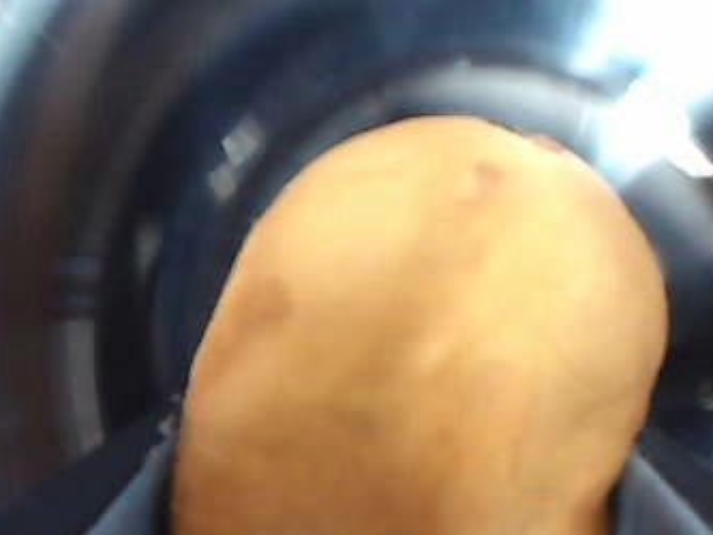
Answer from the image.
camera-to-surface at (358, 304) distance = 3.9 inches.
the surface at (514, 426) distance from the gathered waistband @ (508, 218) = Not in this picture.
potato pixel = (418, 414)
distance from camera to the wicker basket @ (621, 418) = Not in view.
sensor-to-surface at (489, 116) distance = 7.7 inches.
